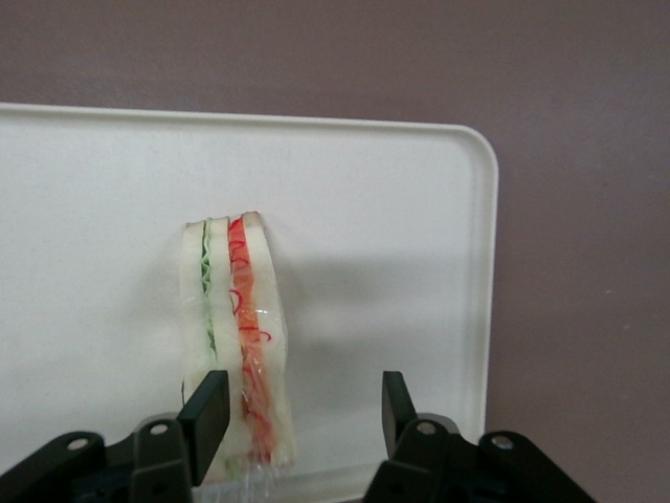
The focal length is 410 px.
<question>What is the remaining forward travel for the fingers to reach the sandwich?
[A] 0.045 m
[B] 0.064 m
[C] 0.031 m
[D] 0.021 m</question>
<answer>A</answer>
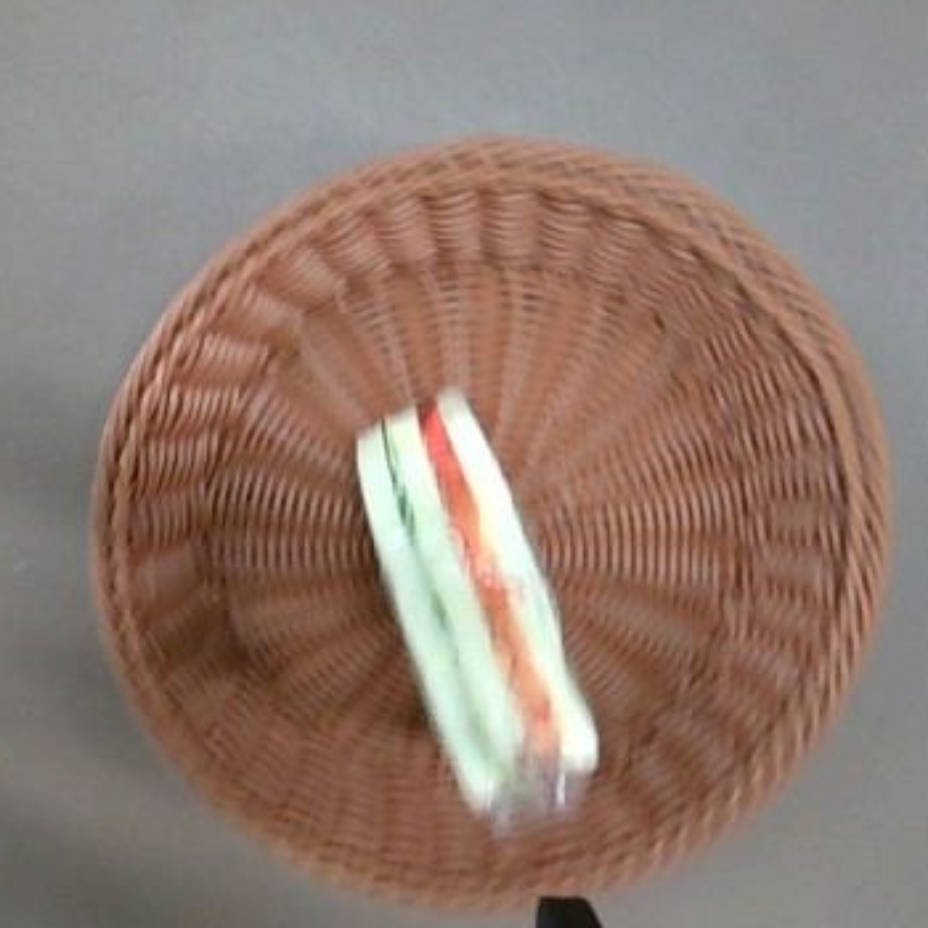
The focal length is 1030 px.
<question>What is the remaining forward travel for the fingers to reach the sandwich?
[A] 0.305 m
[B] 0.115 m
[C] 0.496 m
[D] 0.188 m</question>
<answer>D</answer>
